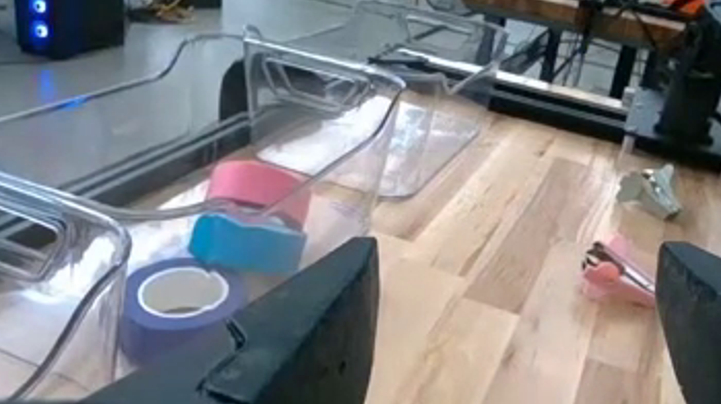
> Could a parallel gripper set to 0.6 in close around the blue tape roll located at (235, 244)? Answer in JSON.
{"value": false}
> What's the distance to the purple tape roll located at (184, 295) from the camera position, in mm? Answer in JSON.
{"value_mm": 334}
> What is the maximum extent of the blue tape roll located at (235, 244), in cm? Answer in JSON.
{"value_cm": 6.1}
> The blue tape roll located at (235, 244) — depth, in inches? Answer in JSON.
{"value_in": 14.3}
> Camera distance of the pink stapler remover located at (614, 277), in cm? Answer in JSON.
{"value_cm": 46.0}
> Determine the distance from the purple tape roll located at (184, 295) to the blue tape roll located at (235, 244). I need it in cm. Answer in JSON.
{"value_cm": 4.0}
